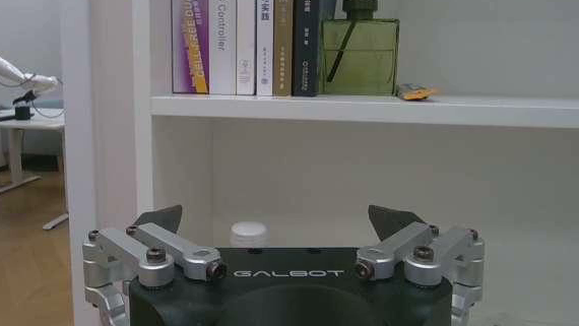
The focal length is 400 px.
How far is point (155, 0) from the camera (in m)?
0.401
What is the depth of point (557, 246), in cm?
58.4
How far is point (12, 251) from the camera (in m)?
2.324
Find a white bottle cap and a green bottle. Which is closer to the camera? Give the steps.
White bottle cap: at (248, 235), depth ≈ 42.2 cm
Green bottle: at (359, 44), depth ≈ 46.4 cm
Comparison: 42.2 < 46.4
Answer: white bottle cap
